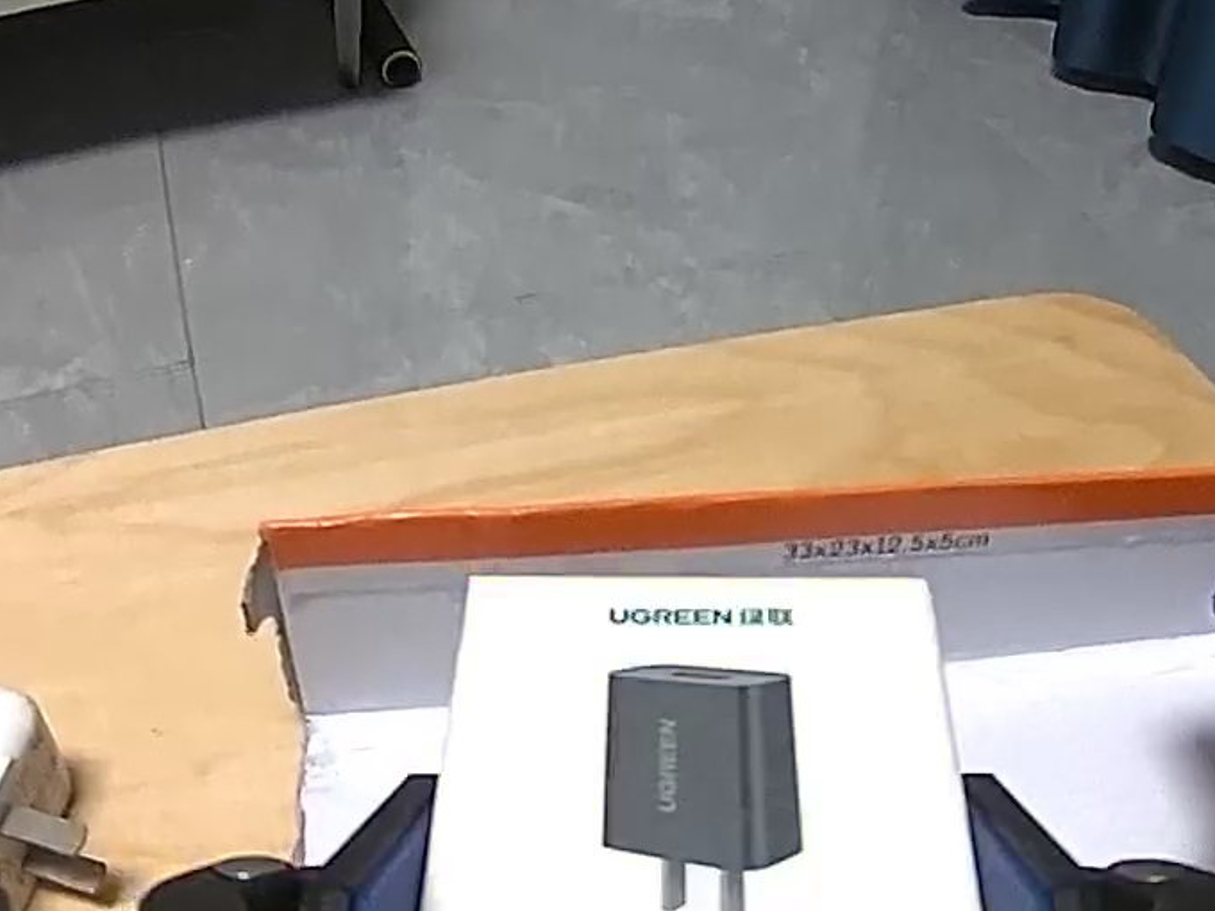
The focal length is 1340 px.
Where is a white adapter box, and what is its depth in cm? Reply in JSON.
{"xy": [701, 858], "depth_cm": 12.8}
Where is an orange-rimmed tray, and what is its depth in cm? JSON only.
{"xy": [817, 518], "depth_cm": 23.1}
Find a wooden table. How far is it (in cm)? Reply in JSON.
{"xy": [138, 536], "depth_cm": 27.1}
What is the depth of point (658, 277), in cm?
102.3
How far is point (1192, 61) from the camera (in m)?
1.19
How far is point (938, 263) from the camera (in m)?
1.08
